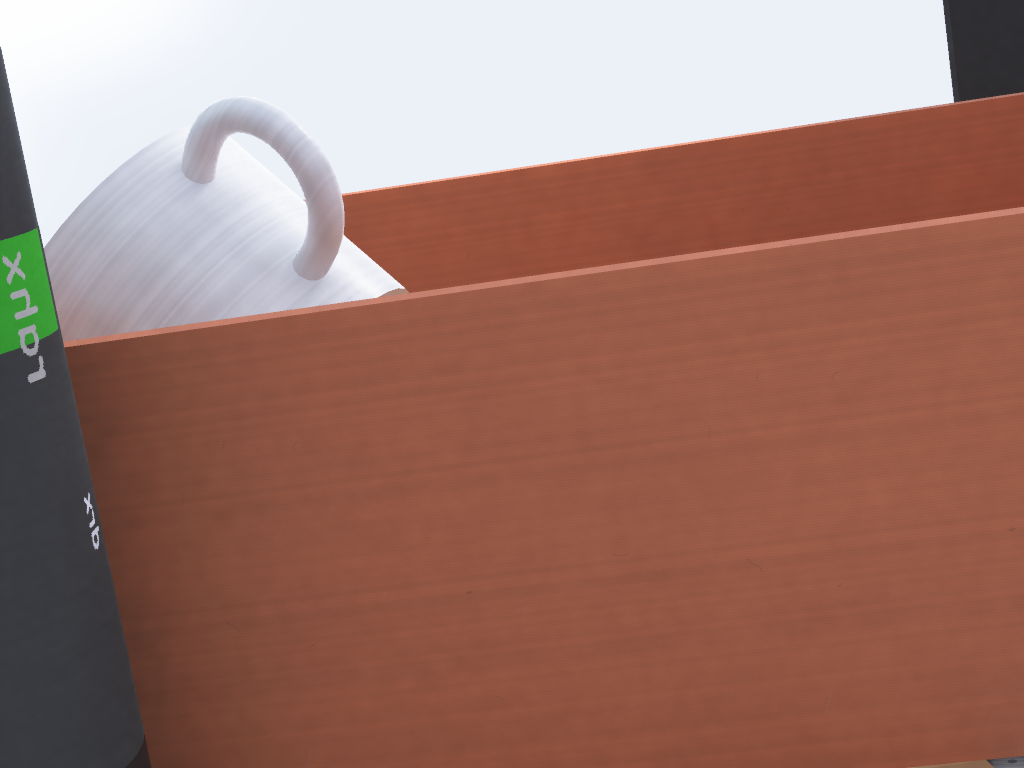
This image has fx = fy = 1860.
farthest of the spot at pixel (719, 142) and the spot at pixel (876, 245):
The spot at pixel (719, 142)
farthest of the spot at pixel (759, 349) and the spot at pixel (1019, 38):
The spot at pixel (1019, 38)
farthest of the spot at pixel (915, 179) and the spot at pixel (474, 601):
The spot at pixel (915, 179)
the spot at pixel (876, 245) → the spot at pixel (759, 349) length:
3.3 cm
